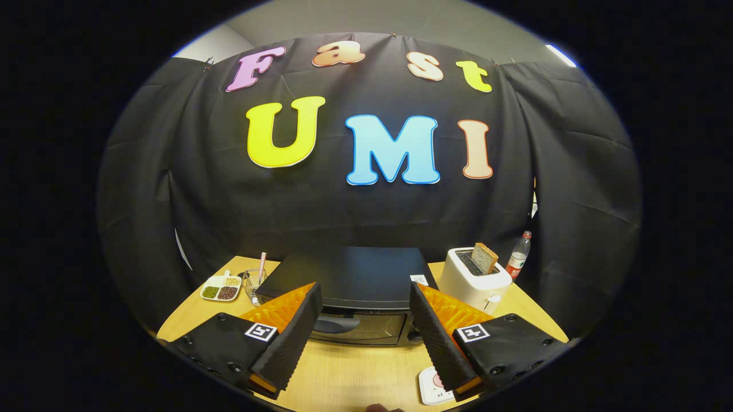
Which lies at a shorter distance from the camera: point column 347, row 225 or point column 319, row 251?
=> In the comparison between point column 347, row 225 and point column 319, row 251, the closer to the camera is point column 319, row 251.
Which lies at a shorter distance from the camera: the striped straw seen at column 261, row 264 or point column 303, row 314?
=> In the comparison between the striped straw seen at column 261, row 264 and point column 303, row 314, the closer to the camera is point column 303, row 314.
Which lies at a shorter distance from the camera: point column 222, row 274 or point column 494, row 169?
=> In the comparison between point column 222, row 274 and point column 494, row 169, the closer to the camera is point column 222, row 274.
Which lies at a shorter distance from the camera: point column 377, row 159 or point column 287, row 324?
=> In the comparison between point column 377, row 159 and point column 287, row 324, the closer to the camera is point column 287, row 324.
